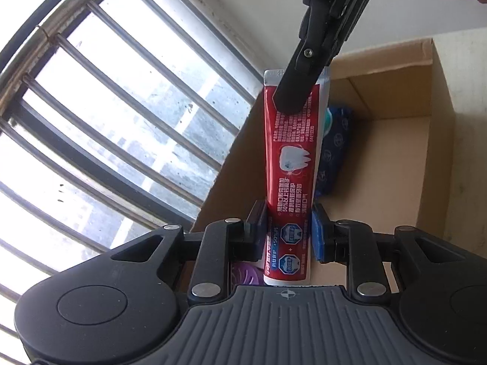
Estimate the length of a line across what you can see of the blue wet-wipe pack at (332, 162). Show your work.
Physical span ≈ 10.0 cm
Edges: (328, 193), (340, 107)
Span in pixels = √((340 - 328)² + (193 - 107)²) = 87 px
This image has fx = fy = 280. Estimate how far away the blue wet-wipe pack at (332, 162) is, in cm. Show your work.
Distance = focal length × physical span / span in pixels = 280 × 10.0 / 87 = 32.2 cm
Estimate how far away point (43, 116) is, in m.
0.619
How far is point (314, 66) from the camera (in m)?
0.112
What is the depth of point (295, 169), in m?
0.130
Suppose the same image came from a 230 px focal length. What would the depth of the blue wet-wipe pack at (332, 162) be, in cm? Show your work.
Distance = focal length × physical span / span in pixels = 230 × 10.0 / 87 = 26.4 cm
